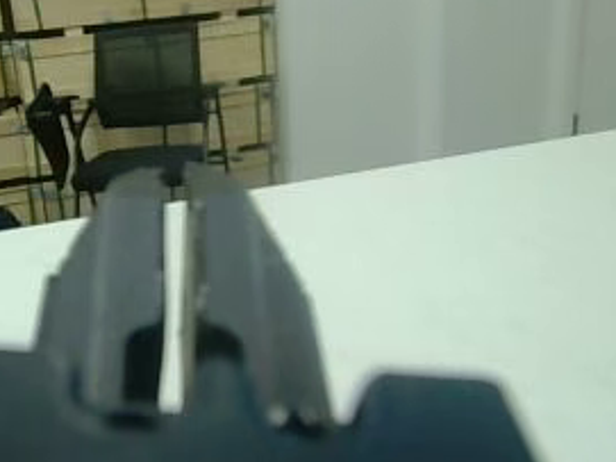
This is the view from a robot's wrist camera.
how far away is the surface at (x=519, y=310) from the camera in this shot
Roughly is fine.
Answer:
approx. 16 in
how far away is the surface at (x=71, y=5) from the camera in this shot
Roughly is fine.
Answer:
approx. 103 in
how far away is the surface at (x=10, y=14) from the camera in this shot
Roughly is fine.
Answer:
approx. 100 in
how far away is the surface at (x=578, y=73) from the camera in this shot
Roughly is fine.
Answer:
approx. 115 in
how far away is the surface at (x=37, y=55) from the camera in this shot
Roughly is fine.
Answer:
approx. 103 in
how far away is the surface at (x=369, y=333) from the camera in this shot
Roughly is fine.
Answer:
approx. 15 in
